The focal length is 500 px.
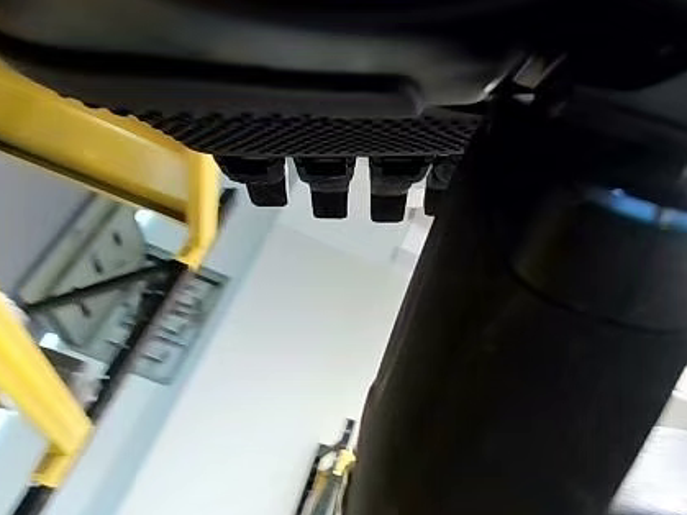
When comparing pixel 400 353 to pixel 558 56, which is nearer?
pixel 558 56

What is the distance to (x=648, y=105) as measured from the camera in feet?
0.193

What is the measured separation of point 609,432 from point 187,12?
0.081m

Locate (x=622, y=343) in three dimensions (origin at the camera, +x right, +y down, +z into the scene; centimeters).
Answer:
(3.9, 1.2, 6.7)

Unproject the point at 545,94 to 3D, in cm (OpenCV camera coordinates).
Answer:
(2.6, -2.1, 6.2)

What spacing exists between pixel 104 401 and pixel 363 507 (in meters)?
0.865

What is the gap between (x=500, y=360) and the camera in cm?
7.1

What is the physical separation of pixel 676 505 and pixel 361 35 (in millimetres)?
98

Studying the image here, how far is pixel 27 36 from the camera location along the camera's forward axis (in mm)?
62

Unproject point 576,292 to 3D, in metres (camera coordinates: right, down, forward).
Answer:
(0.031, 0.005, 0.064)

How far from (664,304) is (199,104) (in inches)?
2.64

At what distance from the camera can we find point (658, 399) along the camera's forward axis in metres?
0.072

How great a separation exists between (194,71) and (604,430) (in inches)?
3.00

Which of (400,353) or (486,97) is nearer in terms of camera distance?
(486,97)

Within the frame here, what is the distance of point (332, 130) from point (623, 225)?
46mm

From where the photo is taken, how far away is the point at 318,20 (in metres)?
0.057

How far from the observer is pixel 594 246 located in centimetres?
6.2

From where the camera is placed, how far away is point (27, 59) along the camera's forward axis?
6.4cm

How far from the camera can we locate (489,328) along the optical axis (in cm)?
7.0

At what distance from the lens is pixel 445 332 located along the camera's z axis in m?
0.076
